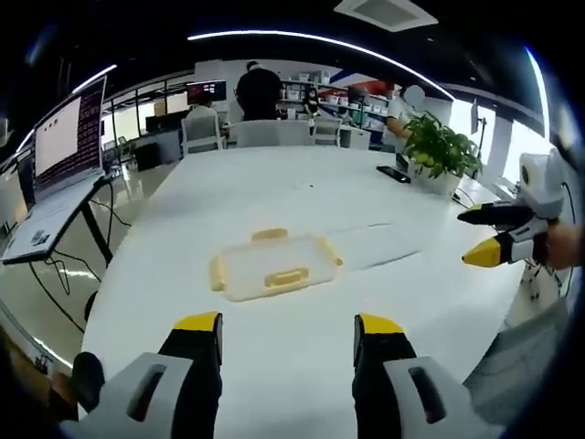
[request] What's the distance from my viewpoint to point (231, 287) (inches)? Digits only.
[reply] 10.1
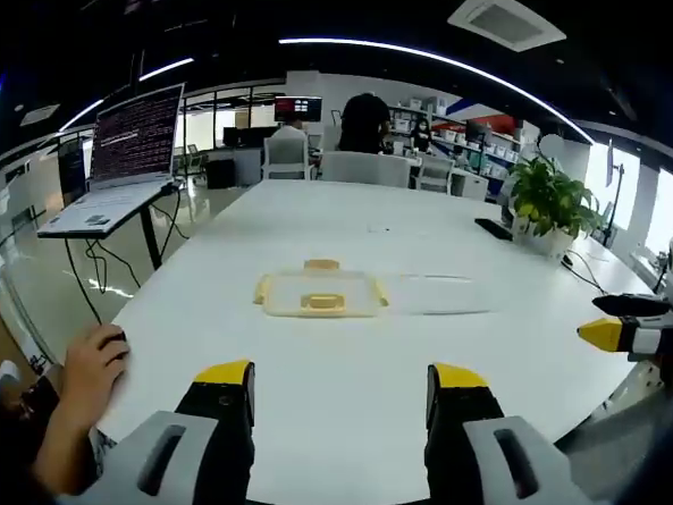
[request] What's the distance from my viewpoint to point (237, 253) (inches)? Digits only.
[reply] 18.5
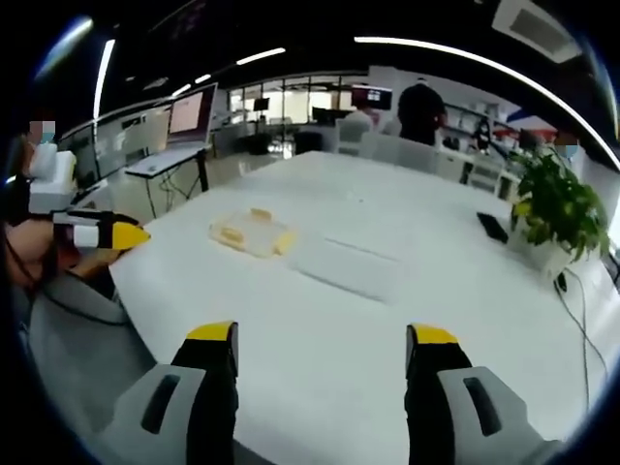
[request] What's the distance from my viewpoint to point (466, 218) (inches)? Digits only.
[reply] 20.9
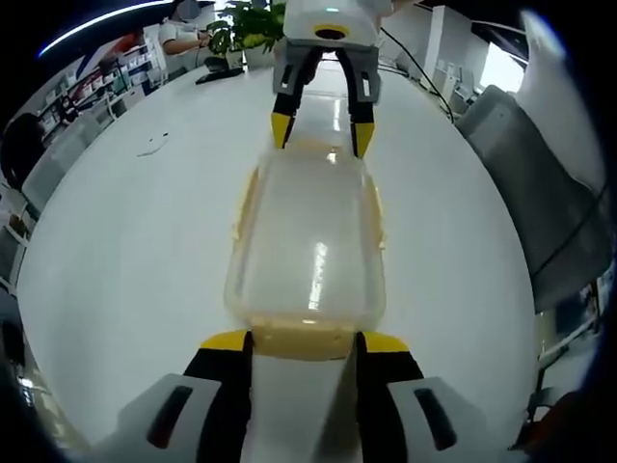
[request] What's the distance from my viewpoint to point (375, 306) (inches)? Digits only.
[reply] 5.1
